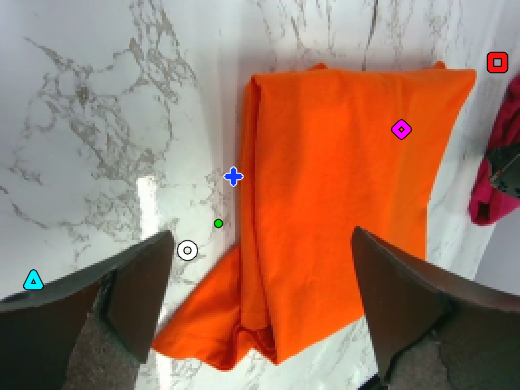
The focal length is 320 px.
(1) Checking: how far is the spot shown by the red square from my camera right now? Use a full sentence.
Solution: The spot shown by the red square appears at a camera distance of 35.9cm.
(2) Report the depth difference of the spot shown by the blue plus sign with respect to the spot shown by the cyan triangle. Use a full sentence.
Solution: The additional distance from the camera to the spot shown by the blue plus sign, beyond the spot shown by the cyan triangle, is 4.8cm.
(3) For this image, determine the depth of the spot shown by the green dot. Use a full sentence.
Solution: The spot shown by the green dot lies at roughly 20.0cm from the camera.
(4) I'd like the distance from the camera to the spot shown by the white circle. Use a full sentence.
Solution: In this image, the depth of the spot shown by the white circle is roughly 19.3cm.
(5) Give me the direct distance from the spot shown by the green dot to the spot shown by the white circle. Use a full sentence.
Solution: The segment joining the spot shown by the green dot and the spot shown by the white circle has a length of 2.5cm.
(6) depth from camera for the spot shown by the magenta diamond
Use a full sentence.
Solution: By my estimate, the spot shown by the magenta diamond is 21.5cm from the camera.
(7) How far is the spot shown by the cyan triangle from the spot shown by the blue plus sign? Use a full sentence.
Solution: Going straight from the spot shown by the cyan triangle to the spot shown by the blue plus sign covers 11.2cm.
